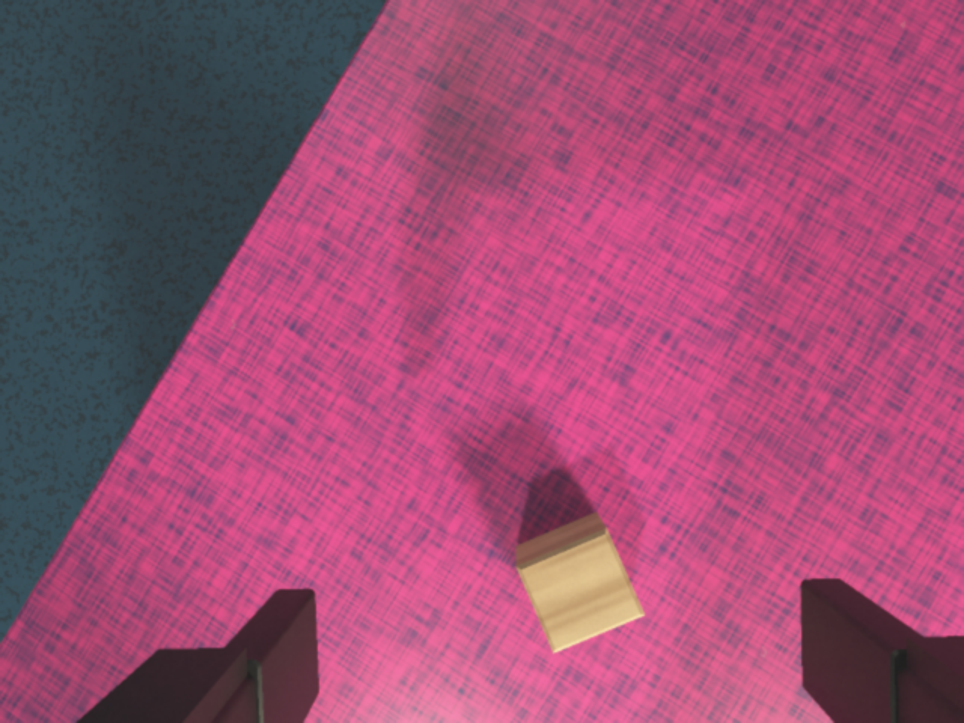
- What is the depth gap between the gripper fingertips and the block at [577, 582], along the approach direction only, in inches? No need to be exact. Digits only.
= 2
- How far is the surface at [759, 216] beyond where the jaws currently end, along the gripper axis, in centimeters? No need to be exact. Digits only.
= 8
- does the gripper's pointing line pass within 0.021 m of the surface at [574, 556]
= yes
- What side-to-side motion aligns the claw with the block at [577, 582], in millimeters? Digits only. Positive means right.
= +11
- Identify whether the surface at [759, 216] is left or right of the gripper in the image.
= right
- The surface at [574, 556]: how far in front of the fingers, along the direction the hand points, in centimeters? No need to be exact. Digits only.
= 5
